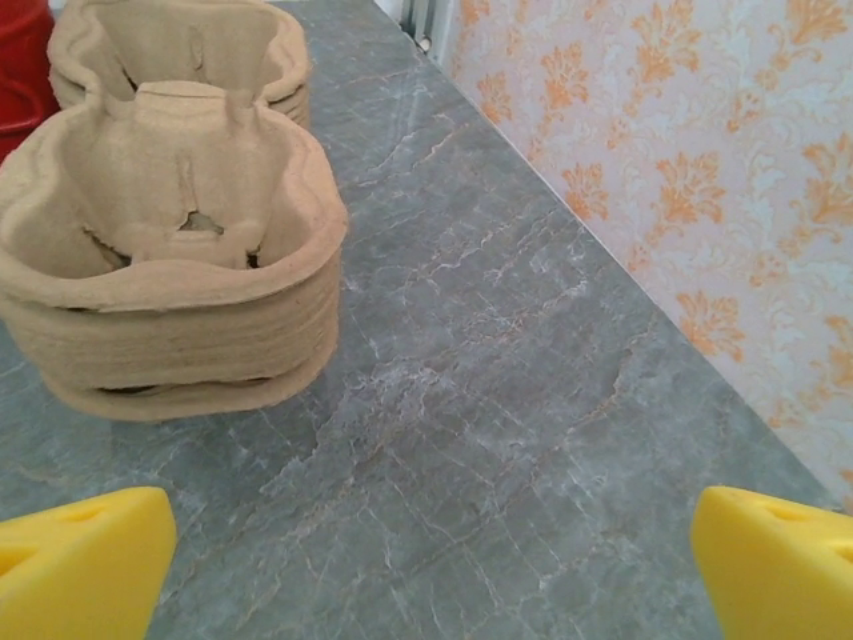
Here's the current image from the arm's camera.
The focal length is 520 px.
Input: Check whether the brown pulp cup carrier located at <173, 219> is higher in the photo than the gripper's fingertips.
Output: Yes
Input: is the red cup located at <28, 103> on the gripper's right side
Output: No
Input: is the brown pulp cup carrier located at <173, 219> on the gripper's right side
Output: No
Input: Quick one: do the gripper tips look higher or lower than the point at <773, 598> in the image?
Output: Higher
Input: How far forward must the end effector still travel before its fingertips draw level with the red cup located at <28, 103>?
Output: 0.167 meters
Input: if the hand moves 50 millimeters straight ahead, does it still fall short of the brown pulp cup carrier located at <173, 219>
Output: Yes
